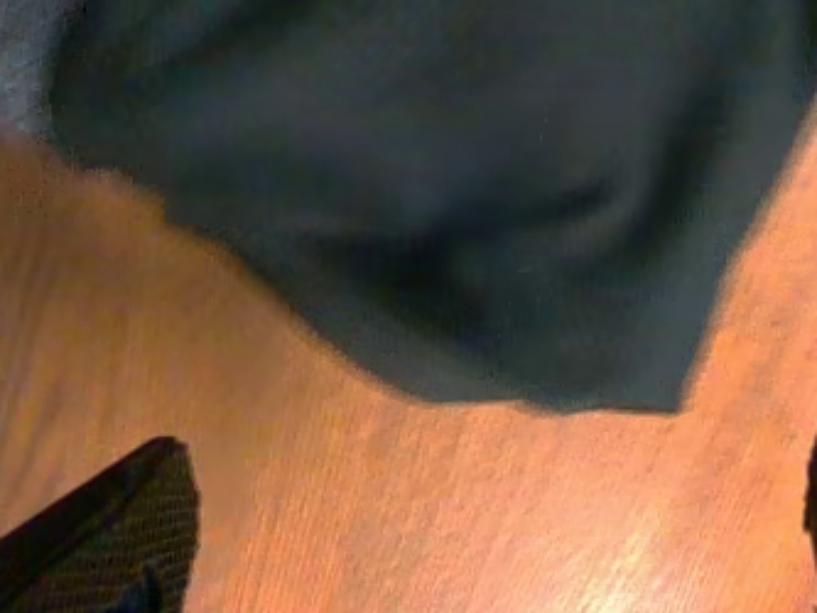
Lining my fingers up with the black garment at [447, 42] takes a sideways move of 0.6 centimetres left.
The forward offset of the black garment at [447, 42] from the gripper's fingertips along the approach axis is 9.7 centimetres.
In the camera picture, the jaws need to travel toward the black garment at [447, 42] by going up.
